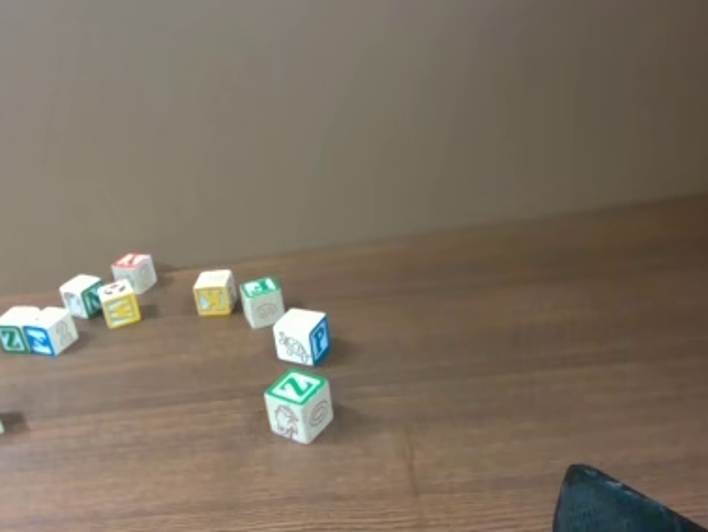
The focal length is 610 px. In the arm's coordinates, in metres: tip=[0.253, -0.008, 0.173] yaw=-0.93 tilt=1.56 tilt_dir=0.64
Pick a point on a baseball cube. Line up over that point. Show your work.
Baseball cube: at (300, 394)
Going straight down, the gripper lands: below the image
Error right in the image: about -0.002 m
Error up in the image: about 0.232 m
Image right, in the arm's axes = (cos(yaw), sin(yaw)) = (cos(-0.93), sin(-0.93)) = (0.598, -0.802)
Image up, in the arm's axes = (-sin(yaw), cos(yaw)) = (0.802, 0.598)
Move = error right * image right + error up * image up = -0.002 * (0.598, -0.802) + 0.232 * (0.802, 0.598) = (0.185, 0.140) m
Target = tip + move = (0.253, -0.008) + (0.185, 0.140) = (0.438, 0.132) m
Distance to move = sqrt(0.185^2 + 0.140^2) = 0.232 m
Lined up to begin with (within 0.02 m)? 0.232 >= 0.02, so no
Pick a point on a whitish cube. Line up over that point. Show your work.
Whitish cube: at (300, 328)
Going straight down, the gripper lands: below the image
Error right in the image: about 0.003 m
Error up in the image: about 0.311 m
Image right, in the arm's axes = (cos(yaw), sin(yaw)) = (cos(-0.93), sin(-0.93)) = (0.598, -0.802)
Image up, in the arm's axes = (-sin(yaw), cos(yaw)) = (0.802, 0.598)
Move = error right * image right + error up * image up = 0.003 * (0.598, -0.802) + 0.311 * (0.802, 0.598) = (0.251, 0.184) m
Target = tip + move = (0.253, -0.008) + (0.251, 0.184) = (0.504, 0.176) m
Distance to move = sqrt(0.251^2 + 0.184^2) = 0.311 m
Lined up to begin with (within 0.02 m)? 0.311 >= 0.02, so no
